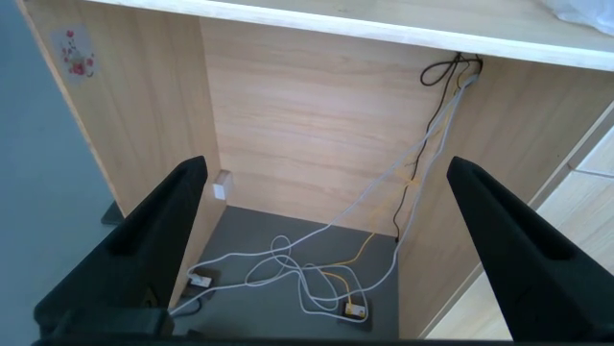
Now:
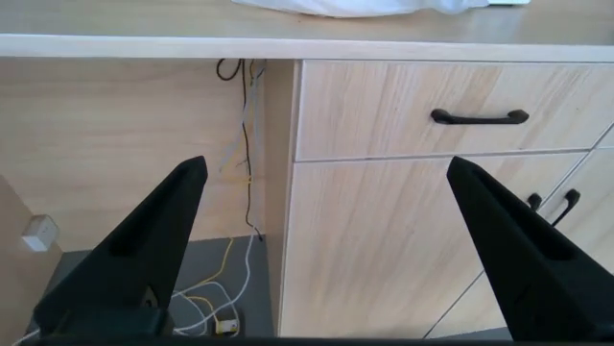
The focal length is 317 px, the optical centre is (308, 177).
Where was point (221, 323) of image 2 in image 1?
[351, 306]
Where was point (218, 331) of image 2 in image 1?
[347, 311]
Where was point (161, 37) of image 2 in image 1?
[565, 49]
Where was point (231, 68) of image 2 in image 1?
[436, 75]
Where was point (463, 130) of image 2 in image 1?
out of view
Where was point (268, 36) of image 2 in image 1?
out of view
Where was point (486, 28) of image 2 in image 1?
out of view
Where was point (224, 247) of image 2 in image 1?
[363, 239]
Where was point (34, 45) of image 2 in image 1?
[465, 43]
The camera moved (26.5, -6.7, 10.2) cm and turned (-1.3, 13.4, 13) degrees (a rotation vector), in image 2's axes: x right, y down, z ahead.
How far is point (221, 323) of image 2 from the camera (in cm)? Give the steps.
Same point in image 1: (351, 306)
Lens distortion: small
Corrected for the turn = (351, 306) rotated by (1.3, -13.4, -13) degrees = (304, 292)
Shift in x = 304 − 221 = 83 px
Pixels from centre = 304 − 308 = -4 px
Depth = (focal length × move right − pixels from centre × move ahead) / shift = (317 × 26.5 − (-4) × 10.2) / 83 = (8400.5 − (-40.8)) / 83 = 8441.3 / 83 = 101.7 cm
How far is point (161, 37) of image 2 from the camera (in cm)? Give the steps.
Same point in image 1: (565, 49)
Lens distortion: small
Corrected for the turn = (565, 49) rotated by (1.3, -13.4, -13) degrees = (433, 17)
Shift in x = 433 − 161 = 272 px
Pixels from centre = 433 − 308 = 125 px
Depth = (focal length × move right − pixels from centre × move ahead) / shift = (317 × 26.5 − 125 × 10.2) / 272 = (8400.5 − 1275) / 272 = 7125.5 / 272 = 26.2 cm
